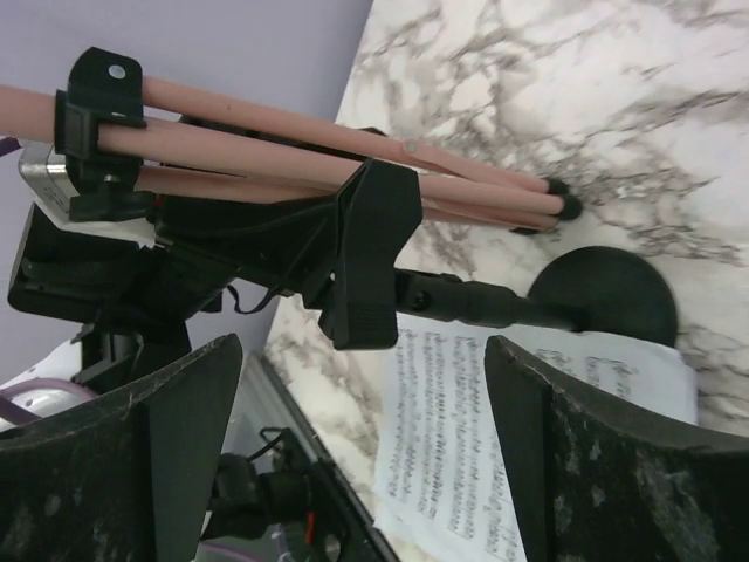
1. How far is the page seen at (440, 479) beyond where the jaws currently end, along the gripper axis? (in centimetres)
5.6 centimetres
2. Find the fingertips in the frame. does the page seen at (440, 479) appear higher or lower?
lower
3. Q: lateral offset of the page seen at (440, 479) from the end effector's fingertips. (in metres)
0.065 metres right
